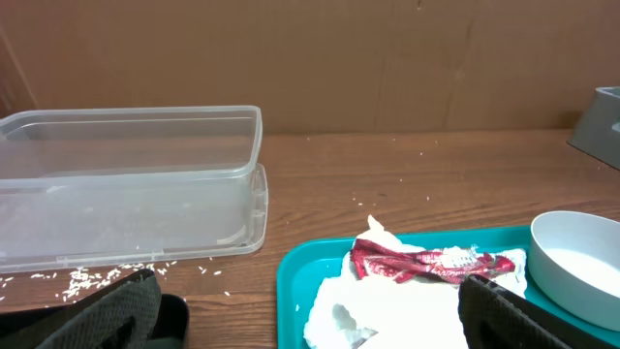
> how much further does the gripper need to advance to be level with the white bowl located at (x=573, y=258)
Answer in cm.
Something like 18.4 centimetres.
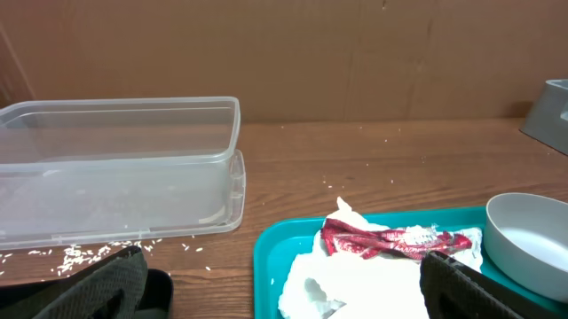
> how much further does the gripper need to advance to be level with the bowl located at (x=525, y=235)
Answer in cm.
Something like 18.5 centimetres.
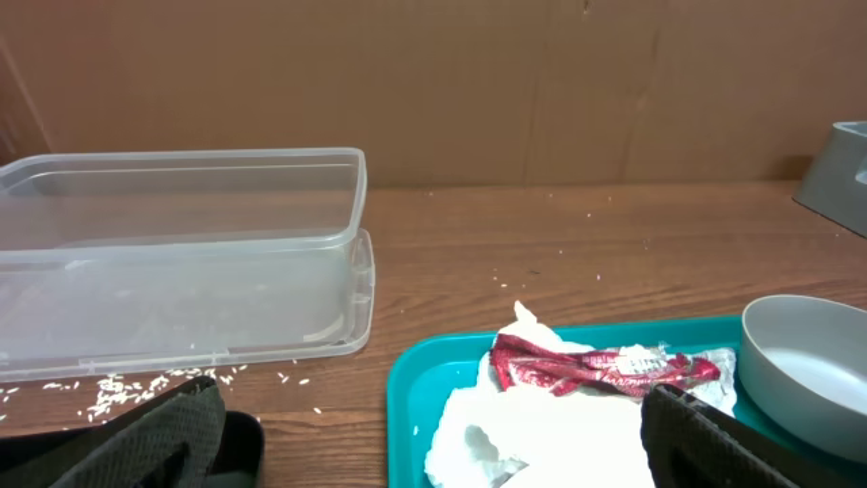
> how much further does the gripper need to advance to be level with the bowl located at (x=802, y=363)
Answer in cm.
Something like 18.3 centimetres.
